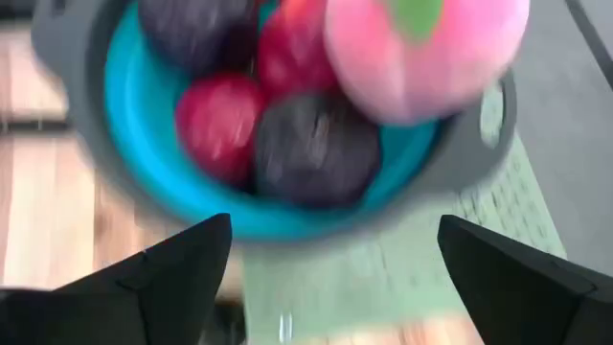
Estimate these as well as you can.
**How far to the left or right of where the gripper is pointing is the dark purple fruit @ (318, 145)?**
left by 7 mm

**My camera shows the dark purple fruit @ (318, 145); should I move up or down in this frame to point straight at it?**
up

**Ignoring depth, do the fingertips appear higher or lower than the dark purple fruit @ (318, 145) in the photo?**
lower

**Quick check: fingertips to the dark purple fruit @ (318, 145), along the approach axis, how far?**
25 mm

